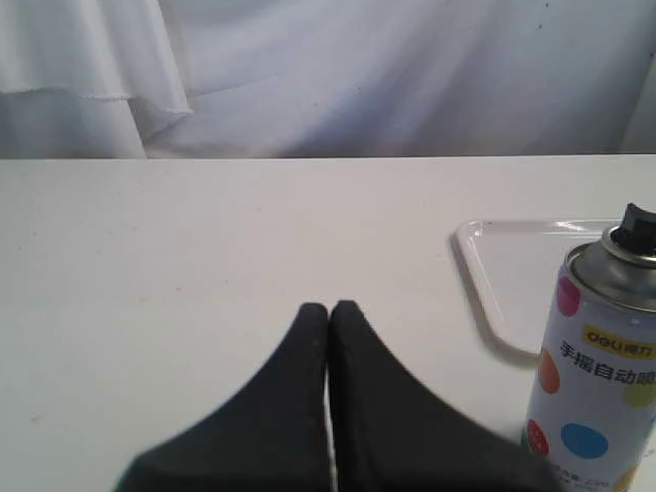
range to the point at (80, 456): 32.8 cm
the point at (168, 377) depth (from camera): 38.0 cm
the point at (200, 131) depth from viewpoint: 88.4 cm
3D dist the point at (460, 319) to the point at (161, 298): 26.0 cm
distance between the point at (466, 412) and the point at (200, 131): 69.8 cm
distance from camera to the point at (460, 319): 41.8 cm
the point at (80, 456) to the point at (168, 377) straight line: 7.4 cm
